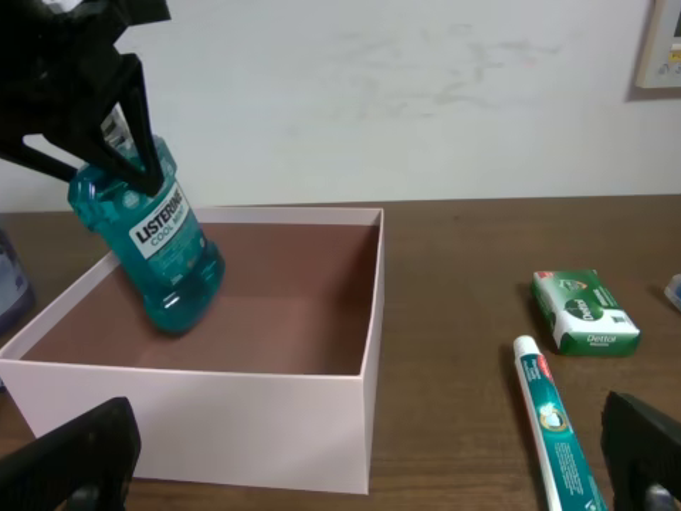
Lining my fingers up with the toothpaste tube at (571, 488) takes a sideways move of 4.4 in to the right.
Counting only the direction the gripper points, the toothpaste tube at (571, 488) is ahead of the jaw tips by 3.8 in.
For the fingers to line up with the green packet at (596, 332), the hand should shift 6.9 in to the right.
